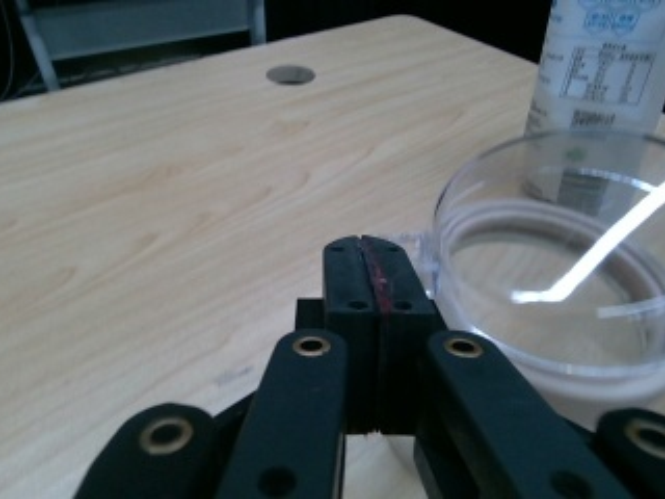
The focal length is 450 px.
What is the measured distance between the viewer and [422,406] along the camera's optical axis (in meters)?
0.081

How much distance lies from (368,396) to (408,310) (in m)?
0.018

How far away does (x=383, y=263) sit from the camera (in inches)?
4.31

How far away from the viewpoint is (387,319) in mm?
82

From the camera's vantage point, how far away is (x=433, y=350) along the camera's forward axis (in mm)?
74

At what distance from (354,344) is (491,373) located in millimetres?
24

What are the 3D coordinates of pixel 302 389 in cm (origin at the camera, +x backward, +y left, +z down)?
(-6.3, 0.4, 2.0)

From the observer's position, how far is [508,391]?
6.4 centimetres

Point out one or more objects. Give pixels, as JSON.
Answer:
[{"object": "cup", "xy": [495, 296]}]

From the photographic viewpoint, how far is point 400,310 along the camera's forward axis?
0.083 m

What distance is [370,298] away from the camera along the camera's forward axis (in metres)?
0.088

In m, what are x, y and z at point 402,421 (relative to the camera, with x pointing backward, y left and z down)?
(-0.086, -0.013, 0.033)

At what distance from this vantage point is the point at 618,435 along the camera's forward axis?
57mm

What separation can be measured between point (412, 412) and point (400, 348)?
1.3 centimetres
